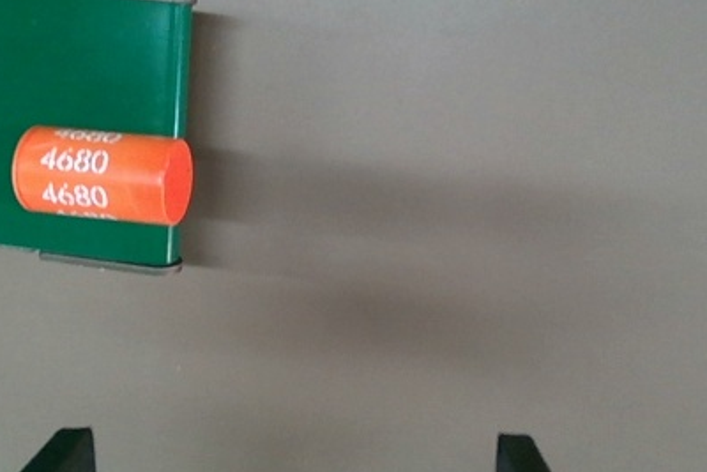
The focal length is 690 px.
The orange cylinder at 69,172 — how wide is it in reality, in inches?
Approximately 1.7 inches
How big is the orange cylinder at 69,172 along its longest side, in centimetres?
Approximately 9.3 centimetres
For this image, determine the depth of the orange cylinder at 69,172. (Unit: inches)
Approximately 13.9 inches
